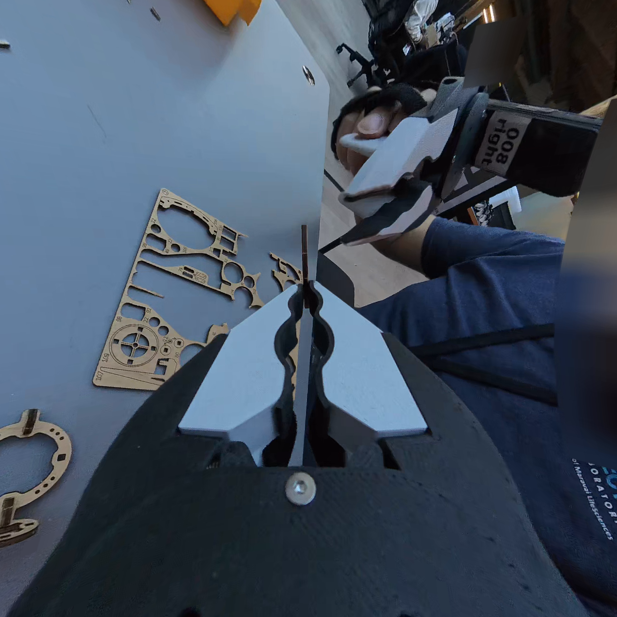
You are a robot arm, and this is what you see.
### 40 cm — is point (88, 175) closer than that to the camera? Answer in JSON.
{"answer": true}

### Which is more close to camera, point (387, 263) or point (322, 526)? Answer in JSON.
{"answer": "point (322, 526)"}

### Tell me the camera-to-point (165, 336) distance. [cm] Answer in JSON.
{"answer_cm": 20.1}

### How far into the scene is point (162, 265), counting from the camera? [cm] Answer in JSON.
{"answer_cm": 21.3}

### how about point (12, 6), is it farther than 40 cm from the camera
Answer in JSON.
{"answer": false}

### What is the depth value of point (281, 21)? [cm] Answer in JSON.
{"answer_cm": 45.8}

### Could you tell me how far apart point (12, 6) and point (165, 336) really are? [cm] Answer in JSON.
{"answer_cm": 24.5}

